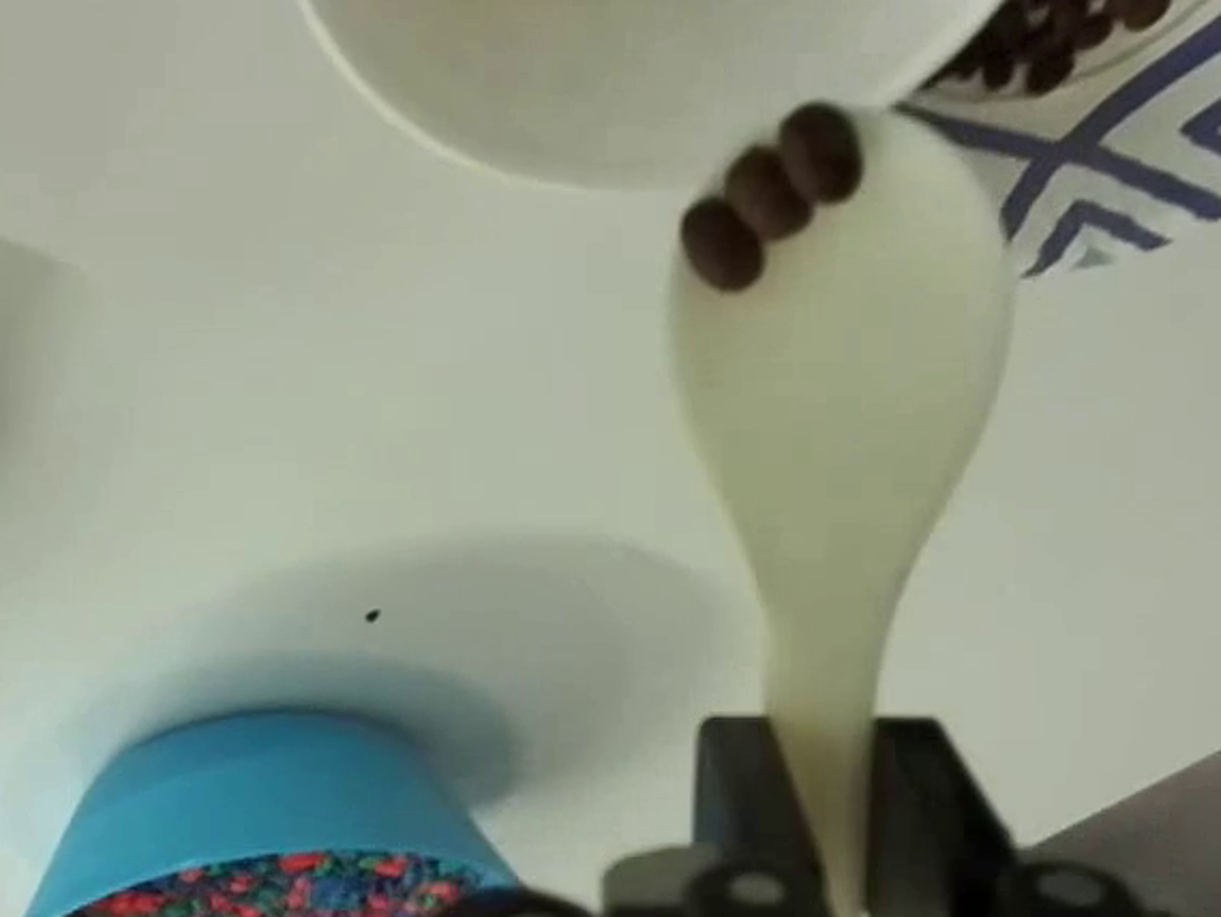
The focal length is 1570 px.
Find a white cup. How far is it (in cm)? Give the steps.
Position in the image: (590, 28)
Edges: (320, 35), (971, 35)
Span in pixels = 971 - 320 = 651 px
True span ≈ 7.8 cm
Depth = focal length × true span / span in pixels = 1570 × 7.8 / 651 = 18.8 cm
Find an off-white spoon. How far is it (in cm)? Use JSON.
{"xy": [836, 367], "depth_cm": 17.2}
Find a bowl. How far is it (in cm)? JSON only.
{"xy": [247, 789], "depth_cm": 47.1}
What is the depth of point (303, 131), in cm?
32.2
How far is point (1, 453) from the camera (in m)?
0.39
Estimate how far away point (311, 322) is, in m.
0.37
